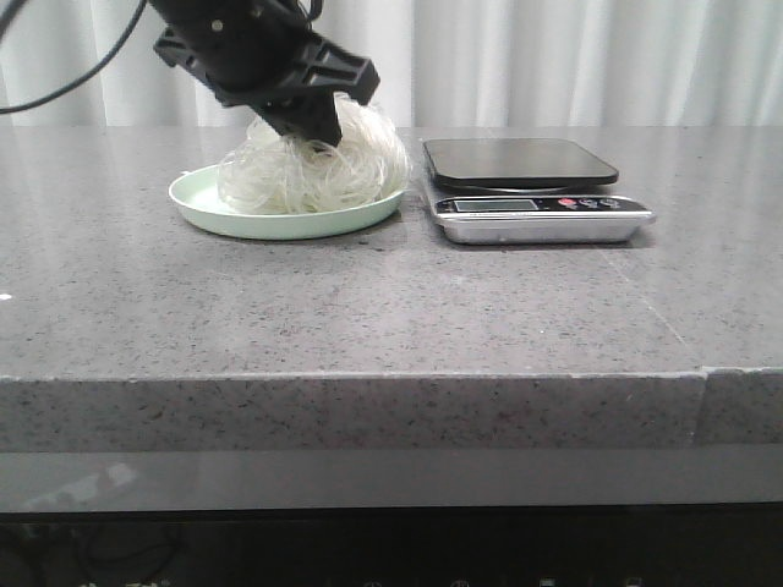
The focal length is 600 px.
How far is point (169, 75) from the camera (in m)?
0.884
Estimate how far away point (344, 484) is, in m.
0.304
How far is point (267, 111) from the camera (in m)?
0.364
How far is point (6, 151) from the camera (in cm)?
95.6
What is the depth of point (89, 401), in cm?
26.2
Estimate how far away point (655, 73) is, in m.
0.874
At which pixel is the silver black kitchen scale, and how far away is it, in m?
(524, 191), 0.433 m
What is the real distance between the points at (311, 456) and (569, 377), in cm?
13.0
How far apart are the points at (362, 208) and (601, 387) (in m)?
0.214
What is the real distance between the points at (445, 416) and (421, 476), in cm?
5.3
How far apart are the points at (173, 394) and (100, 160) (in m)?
0.818
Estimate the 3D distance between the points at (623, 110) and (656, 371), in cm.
75.4
